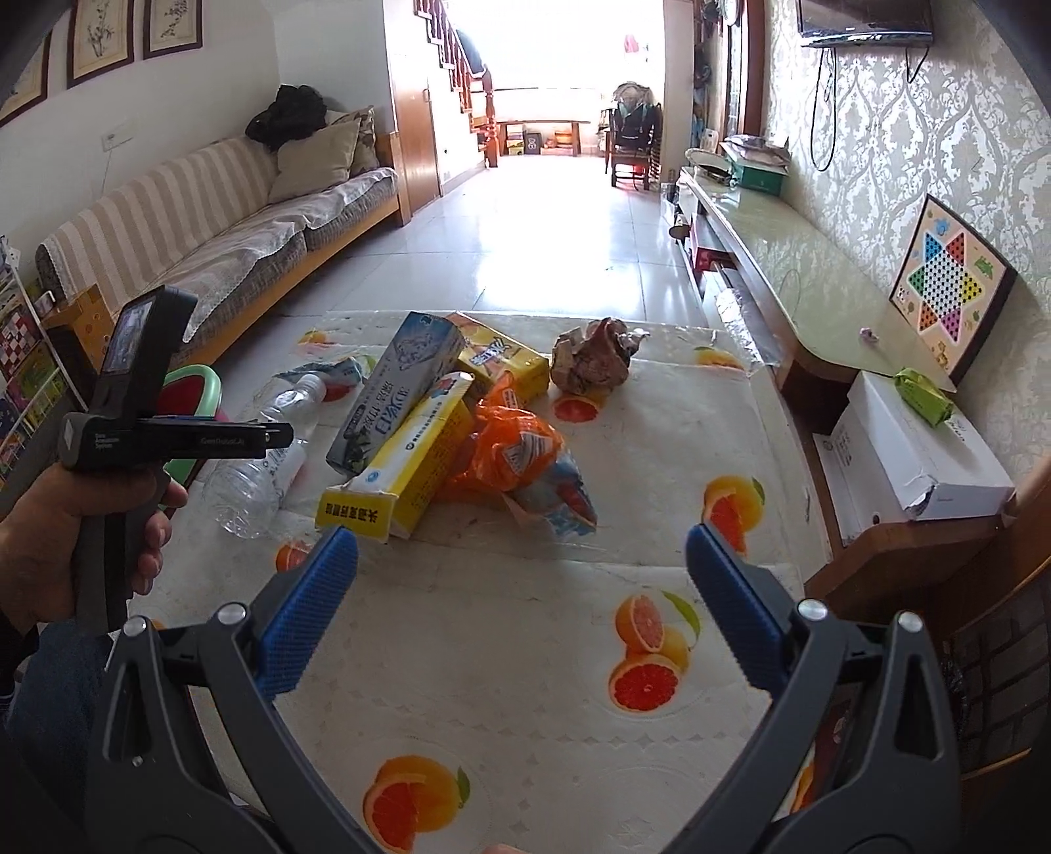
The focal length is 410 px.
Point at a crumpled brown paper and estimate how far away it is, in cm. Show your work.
Location: (591, 362)
Opposite edges: (574, 394), (611, 318)
Apparent span = sqrt((611 - 574)^2 + (394 - 318)^2) = 85 px
Physical span: about 7.6 cm
Distance = focal length * physical span / apparent span = 410 * 7.6 / 85 = 36.7 cm
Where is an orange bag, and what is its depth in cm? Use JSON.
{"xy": [518, 447], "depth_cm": 23.4}
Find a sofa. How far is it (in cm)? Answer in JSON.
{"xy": [196, 237], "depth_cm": 120.7}
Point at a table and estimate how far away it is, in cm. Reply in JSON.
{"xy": [525, 722], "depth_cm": 17.4}
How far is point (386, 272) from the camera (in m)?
1.639
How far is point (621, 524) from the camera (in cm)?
26.6
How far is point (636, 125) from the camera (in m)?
2.308
